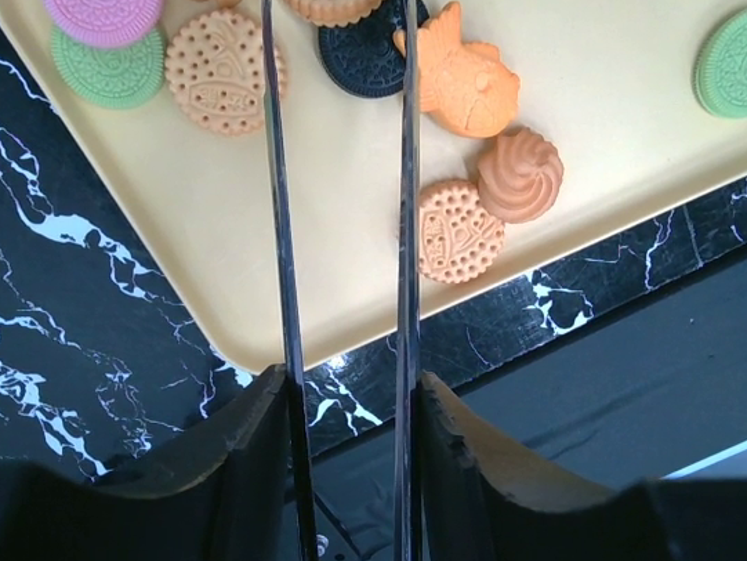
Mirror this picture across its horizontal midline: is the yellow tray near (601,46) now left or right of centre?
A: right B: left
A
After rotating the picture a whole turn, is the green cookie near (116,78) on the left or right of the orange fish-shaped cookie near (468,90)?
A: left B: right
A
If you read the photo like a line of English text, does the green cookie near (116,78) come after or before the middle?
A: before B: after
A
